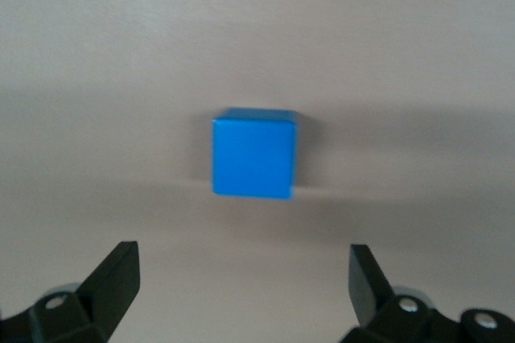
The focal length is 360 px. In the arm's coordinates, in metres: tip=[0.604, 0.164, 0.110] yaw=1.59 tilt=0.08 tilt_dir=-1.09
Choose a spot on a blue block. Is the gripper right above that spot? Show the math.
Blue block: pixel (253, 140)
Where the gripper would land: (260, 201)
Offset right in the picture ≈ -0.003 m
Offset up in the picture ≈ 0.040 m
Picture right, in the arm's axes = (cos(yaw), sin(yaw)) = (cos(1.59), sin(1.59)) = (-0.019, 1.000)
Picture up, in the arm's axes = (-sin(yaw), cos(yaw)) = (-1.000, -0.019)
Move = offset right × picture right + offset up × picture up = -0.003 × (-0.019, 1.000) + 0.040 × (-1.000, -0.019) = (-0.040, -0.004) m
New position = tip + move = (0.604, 0.164) + (-0.040, -0.004) = (0.564, 0.160) m
Length of the move = √((-0.040)² + (-0.004)²) = 0.040 m
Lined up (within 0.02 m)? 0.040 ≥ 0.02, so no
